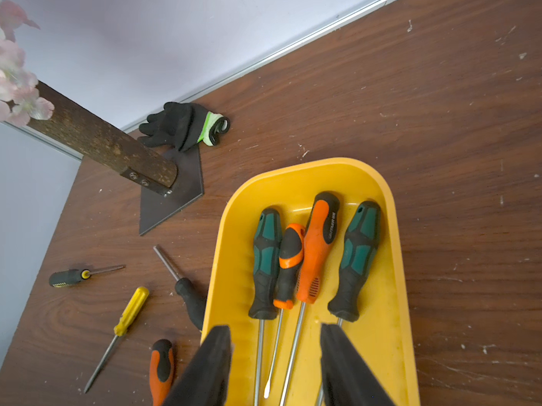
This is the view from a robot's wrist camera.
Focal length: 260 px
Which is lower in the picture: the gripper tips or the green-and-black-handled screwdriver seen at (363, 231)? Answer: In the picture, the gripper tips appear lower than the green-and-black-handled screwdriver seen at (363, 231).
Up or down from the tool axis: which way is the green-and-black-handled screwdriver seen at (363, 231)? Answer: For pointing at the green-and-black-handled screwdriver seen at (363, 231), the required vertical shift in gripper coordinates is down.
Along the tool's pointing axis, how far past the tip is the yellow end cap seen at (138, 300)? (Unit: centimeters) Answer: Ignoring sideways offset, the yellow end cap seen at (138, 300) is ahead of the fingertips along the tool axis by 20.5 centimeters.
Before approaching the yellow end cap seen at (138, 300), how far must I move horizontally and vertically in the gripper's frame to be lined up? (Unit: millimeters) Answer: The in-plane displacement from the gripper axis to the yellow end cap seen at (138, 300) amounts to 185 millimeters left and 207 millimeters down.
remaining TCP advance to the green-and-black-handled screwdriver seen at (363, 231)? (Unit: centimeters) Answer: Along the gripper's pointing direction, the green-and-black-handled screwdriver seen at (363, 231) lies ahead of the fingertips by 12.7 centimeters.
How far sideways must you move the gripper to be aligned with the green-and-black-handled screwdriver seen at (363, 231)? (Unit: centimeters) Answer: In the left-right direction, the green-and-black-handled screwdriver seen at (363, 231) is displaced from the claw by 8.5 centimeters right.
